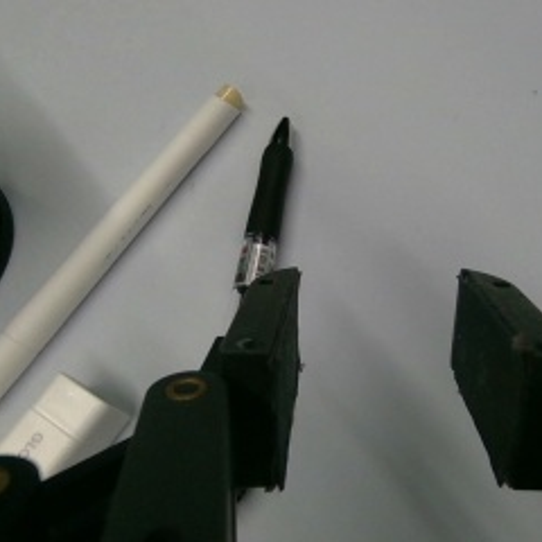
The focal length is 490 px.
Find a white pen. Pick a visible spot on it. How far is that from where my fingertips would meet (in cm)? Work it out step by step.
Where the fingertips would meet: at (367, 299), depth ≈ 11.2 cm
White pen: at (41, 317), depth ≈ 15.6 cm
Forward = object depth − fingertip depth = 15.6 − 11.2 = 4.4 cm
Right of the fingertips ≈ -10.1 cm
Down from the fingertips ≈ 0.8 cm
Distance = √(forward² + right² + down²) = √(4.4² + (-10.1)² + 0.8²) = 11.0 cm
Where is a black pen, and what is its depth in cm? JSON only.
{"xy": [258, 254], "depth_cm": 16.3}
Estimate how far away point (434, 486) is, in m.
0.140
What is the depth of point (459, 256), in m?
0.171
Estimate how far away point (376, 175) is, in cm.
18.7
